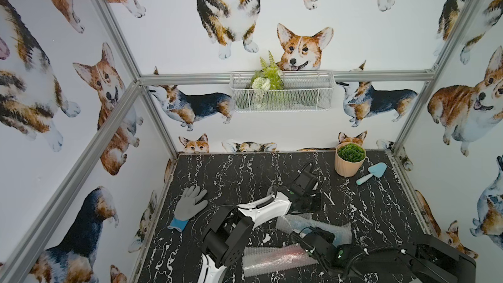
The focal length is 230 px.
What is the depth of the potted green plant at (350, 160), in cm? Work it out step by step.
Real span: about 12.9 cm
Opposite edges: (335, 159), (364, 160)
Apparent span = sqrt((364 - 335)^2 + (160 - 159)^2) = 29 px
Depth = focal length * real span / apparent span = 230 * 12.9 / 29 = 102.3 cm
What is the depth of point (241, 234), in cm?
51.9
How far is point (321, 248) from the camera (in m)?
0.672
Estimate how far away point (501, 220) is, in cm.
70.8
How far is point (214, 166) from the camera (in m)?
1.188
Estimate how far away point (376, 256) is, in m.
0.554
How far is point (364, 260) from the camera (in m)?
0.589
